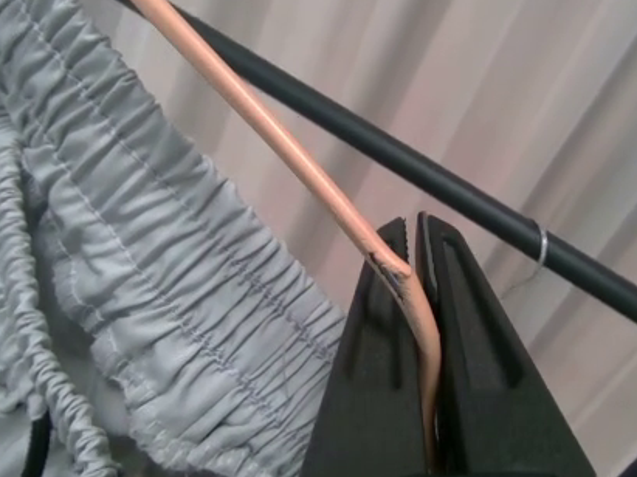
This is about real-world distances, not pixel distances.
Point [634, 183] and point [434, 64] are 465mm apart.
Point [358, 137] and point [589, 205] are 738mm apart.
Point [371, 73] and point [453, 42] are 187mm apart.
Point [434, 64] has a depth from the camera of 1046mm.
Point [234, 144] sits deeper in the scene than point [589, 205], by 373mm.
